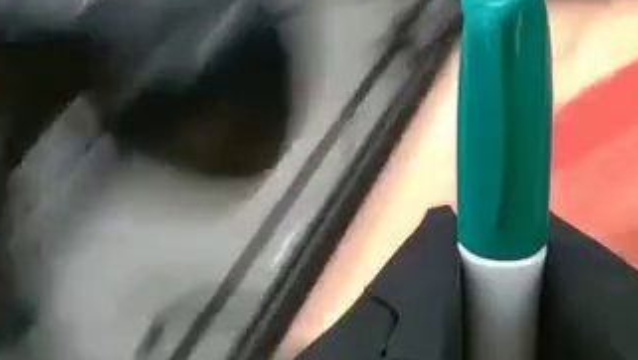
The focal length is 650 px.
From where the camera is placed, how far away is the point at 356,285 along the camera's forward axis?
1.536 ft

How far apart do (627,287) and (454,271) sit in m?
0.021

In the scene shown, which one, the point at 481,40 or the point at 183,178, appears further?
the point at 183,178

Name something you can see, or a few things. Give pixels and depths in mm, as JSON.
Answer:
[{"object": "green-capped marker", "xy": [503, 134], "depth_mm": 76}]

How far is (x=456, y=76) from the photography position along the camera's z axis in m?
0.588

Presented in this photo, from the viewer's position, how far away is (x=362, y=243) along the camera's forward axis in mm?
495

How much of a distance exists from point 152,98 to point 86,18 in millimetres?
43

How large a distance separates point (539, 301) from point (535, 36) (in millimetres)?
37

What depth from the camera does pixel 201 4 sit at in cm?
28.7

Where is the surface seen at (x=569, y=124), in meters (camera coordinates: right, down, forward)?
(0.169, -0.037, 0.415)

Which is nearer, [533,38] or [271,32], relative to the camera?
[533,38]

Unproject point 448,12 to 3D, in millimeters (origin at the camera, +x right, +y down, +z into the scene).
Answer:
(133, -172, 643)

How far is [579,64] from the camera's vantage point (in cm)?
51.1

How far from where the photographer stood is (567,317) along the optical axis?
7.6 cm

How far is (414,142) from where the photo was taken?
1.809 feet

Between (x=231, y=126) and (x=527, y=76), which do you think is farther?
(x=231, y=126)

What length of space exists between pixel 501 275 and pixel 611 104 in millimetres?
381

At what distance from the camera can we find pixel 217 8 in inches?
11.41
